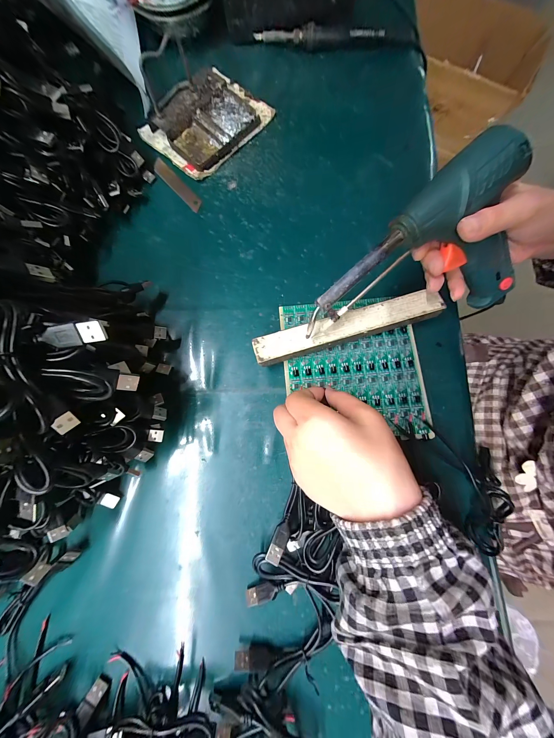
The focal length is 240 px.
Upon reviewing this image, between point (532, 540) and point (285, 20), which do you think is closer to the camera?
point (532, 540)

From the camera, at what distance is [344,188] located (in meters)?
0.31

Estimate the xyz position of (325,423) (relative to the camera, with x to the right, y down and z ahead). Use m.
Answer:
(0.034, 0.038, 0.168)

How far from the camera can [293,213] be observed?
11.96 inches

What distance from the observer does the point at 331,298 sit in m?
0.20

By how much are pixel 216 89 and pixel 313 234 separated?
0.24 meters

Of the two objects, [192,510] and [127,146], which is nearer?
[192,510]

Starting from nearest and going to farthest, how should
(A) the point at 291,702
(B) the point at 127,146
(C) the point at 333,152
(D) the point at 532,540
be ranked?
(A) the point at 291,702 < (D) the point at 532,540 < (B) the point at 127,146 < (C) the point at 333,152

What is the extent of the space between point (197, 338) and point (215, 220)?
0.517 ft

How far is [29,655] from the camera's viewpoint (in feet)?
0.70

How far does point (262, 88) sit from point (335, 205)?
0.713ft

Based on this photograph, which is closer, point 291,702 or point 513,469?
point 291,702

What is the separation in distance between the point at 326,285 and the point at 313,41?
378 mm

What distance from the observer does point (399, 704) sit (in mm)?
130

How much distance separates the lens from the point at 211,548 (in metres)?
0.23

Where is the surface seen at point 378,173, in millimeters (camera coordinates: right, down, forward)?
(136, -260, 319)

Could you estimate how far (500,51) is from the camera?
81.8 cm

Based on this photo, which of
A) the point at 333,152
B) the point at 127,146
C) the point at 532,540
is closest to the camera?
the point at 532,540

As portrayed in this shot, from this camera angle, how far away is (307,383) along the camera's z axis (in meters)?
0.25

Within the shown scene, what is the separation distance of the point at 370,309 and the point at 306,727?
14.71 inches

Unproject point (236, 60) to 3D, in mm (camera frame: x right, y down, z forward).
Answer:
(-59, -455, 353)

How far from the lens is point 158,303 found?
0.28 m

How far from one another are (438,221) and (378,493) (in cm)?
19.9
